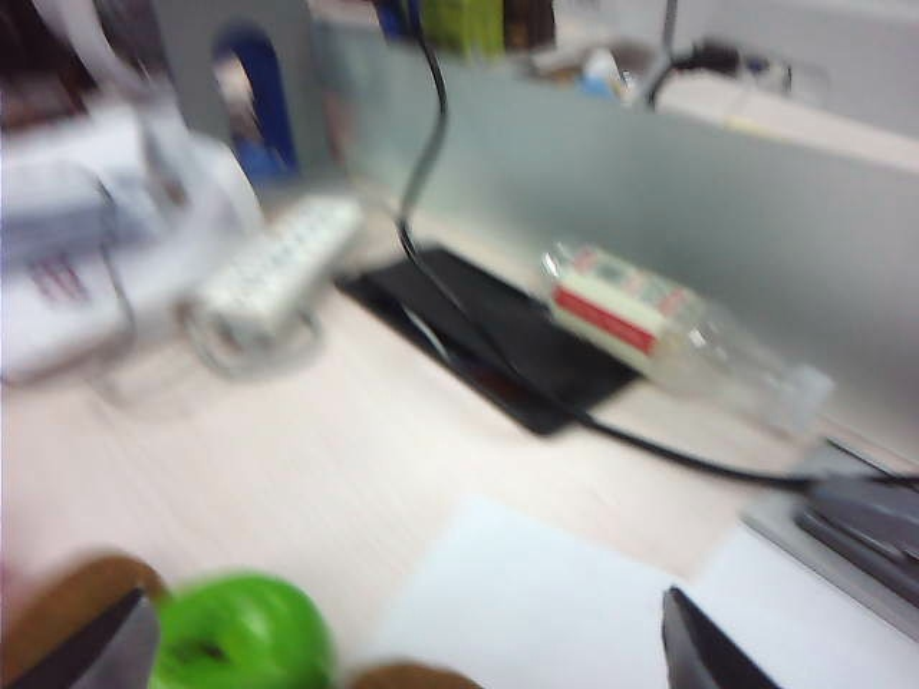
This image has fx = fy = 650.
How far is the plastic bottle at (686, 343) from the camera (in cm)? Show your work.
Actual span ~ 20.3 cm
Edge pixels: (543, 262), (813, 416)
Span in the image = sqrt((813 - 543)**2 + (416 - 262)**2) = 311 px
Depth = focal length * actual span / span in the image = 650 * 20.3 / 311 = 42.4 cm
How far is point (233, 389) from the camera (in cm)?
46.7
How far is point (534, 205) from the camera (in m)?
0.546
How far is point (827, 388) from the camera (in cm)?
37.6
